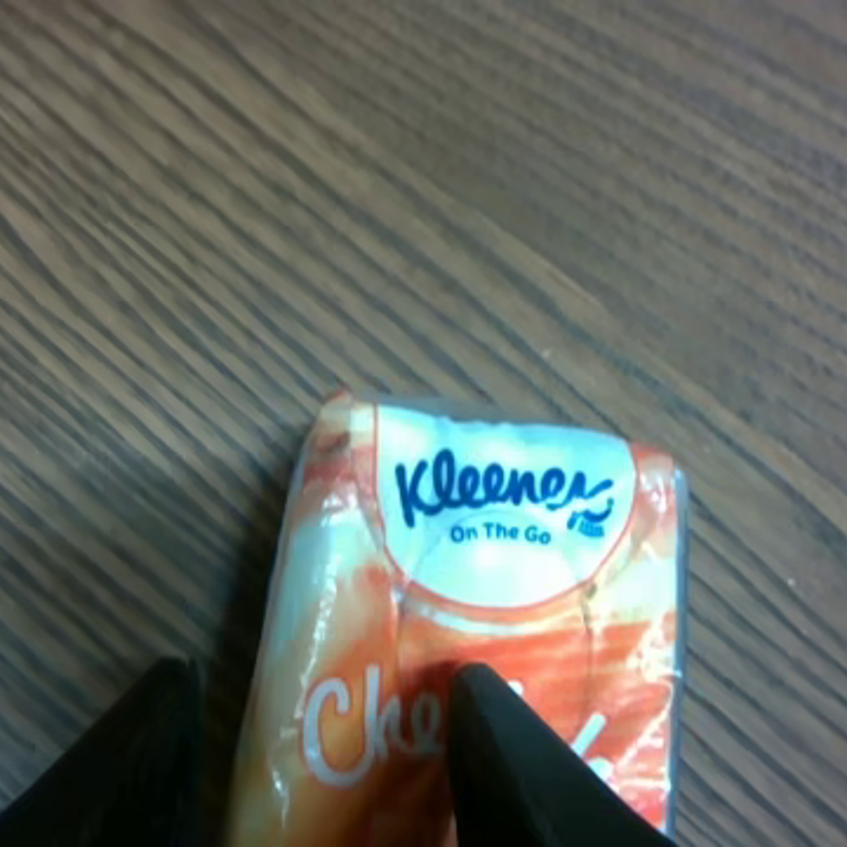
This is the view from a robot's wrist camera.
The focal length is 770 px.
### Ignoring left-right and up-down, how far ahead of the fingers along the gripper's pointing direction is the packet at <485, 532>?
About 0.010 metres along the axis.

### Lateral offset, tool tip to the packet at <485, 532>?
Looks like 0.020 metres to the right.

### Does the hand have to go higher or lower in its camera image to point at the packet at <485, 532>?
Go up to aim at the packet at <485, 532>.

